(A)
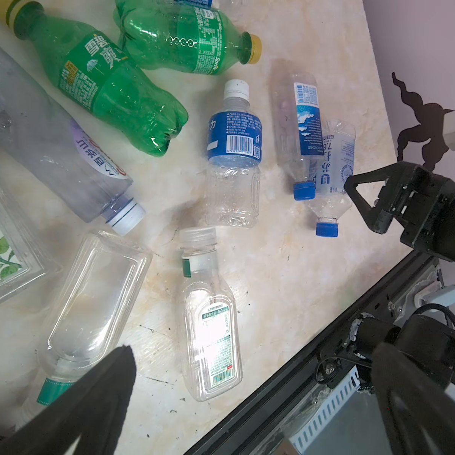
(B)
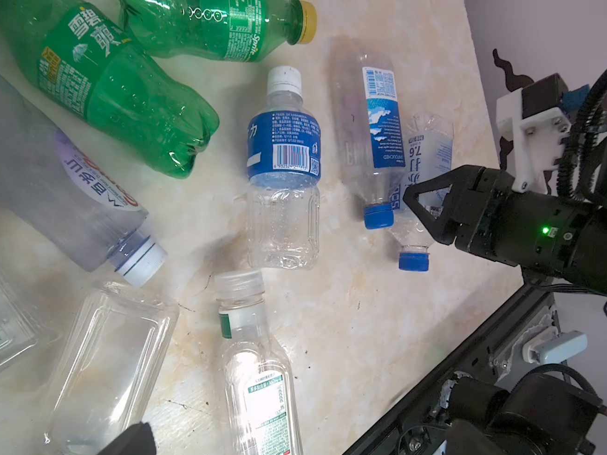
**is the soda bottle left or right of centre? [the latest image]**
Left.

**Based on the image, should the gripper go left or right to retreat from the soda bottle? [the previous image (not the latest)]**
Right.

